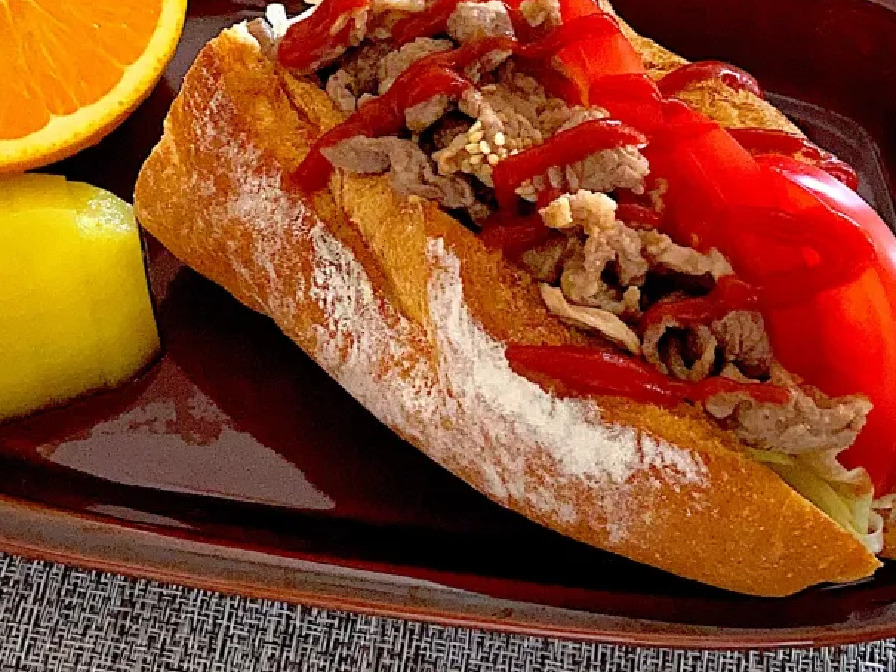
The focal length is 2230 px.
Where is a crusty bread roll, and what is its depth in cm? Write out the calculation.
Location: (479, 307)
Opposite edges: (165, 129), (876, 567)
Span in the image = sqrt((876 - 165)^2 + (567 - 129)^2) = 835 px
True span ≈ 14.4 cm
Depth = focal length * true span / span in the image = 2230 * 14.4 / 835 = 38.5 cm
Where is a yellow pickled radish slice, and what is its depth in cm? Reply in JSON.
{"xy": [18, 296], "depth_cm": 40.6}
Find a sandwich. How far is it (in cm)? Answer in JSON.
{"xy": [573, 262], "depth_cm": 37.1}
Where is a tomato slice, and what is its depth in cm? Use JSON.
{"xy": [864, 333], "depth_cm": 36.6}
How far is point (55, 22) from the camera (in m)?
0.430
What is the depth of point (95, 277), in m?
0.412
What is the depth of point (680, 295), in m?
0.371
